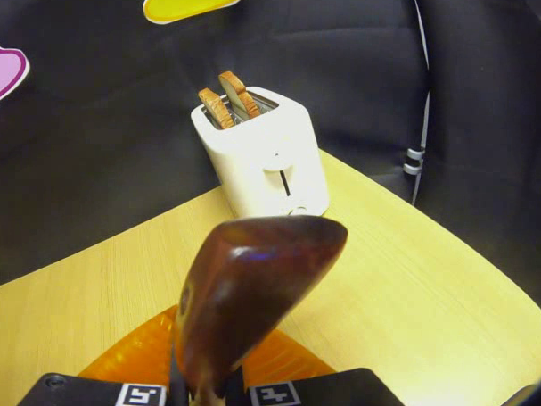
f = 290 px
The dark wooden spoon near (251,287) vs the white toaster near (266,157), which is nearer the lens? The dark wooden spoon
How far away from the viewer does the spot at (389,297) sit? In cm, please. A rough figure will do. 28 cm
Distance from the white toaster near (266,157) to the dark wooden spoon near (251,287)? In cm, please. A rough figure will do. 26 cm
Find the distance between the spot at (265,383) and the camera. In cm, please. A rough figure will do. 8 cm
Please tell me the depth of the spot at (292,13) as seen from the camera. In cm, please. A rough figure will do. 37 cm
